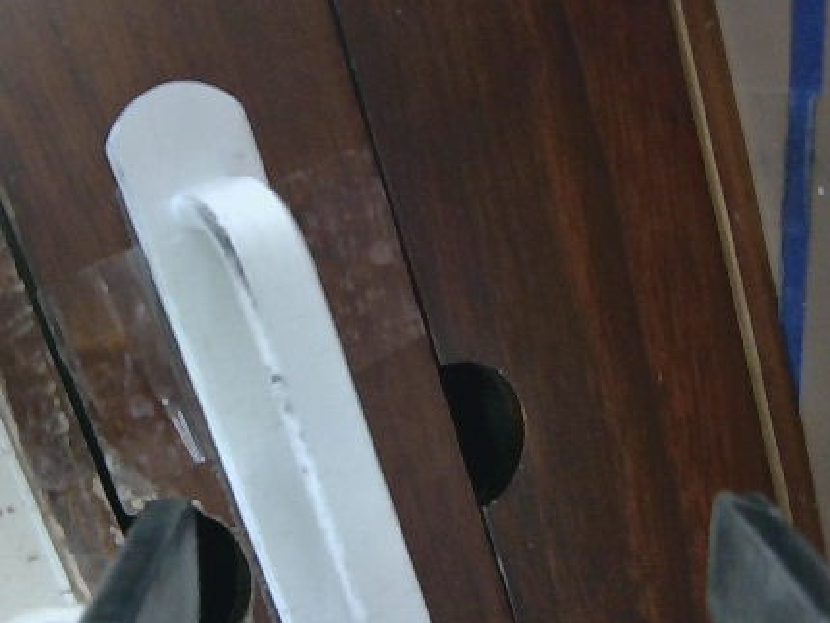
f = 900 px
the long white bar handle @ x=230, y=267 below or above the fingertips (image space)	above
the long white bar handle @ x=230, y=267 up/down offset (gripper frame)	1.6 in up
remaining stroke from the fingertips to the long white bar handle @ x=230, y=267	0.4 in
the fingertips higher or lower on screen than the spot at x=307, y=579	higher
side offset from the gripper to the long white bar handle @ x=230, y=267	1.6 in to the left
